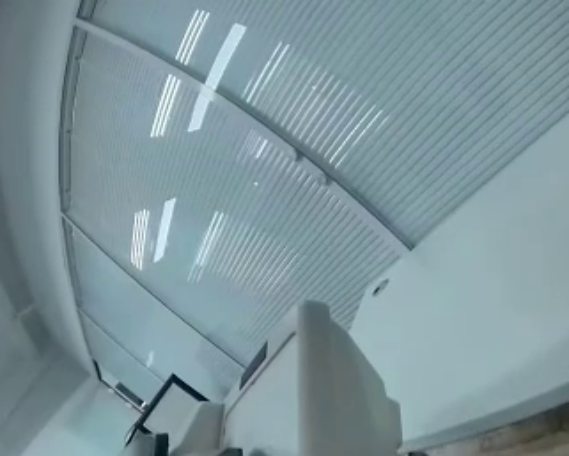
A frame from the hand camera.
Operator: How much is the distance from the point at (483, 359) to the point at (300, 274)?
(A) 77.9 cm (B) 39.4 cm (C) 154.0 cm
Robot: (A) 77.9 cm
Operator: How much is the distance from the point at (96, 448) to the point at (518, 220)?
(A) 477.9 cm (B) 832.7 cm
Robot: (A) 477.9 cm
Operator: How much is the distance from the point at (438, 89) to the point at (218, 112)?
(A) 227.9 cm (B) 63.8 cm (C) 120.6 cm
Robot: (B) 63.8 cm
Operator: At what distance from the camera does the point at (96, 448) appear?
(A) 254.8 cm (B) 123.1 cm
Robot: (A) 254.8 cm
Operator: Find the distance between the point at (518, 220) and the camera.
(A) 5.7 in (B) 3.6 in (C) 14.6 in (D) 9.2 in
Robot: (C) 14.6 in
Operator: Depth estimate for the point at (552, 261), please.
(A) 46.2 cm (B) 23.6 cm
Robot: (B) 23.6 cm
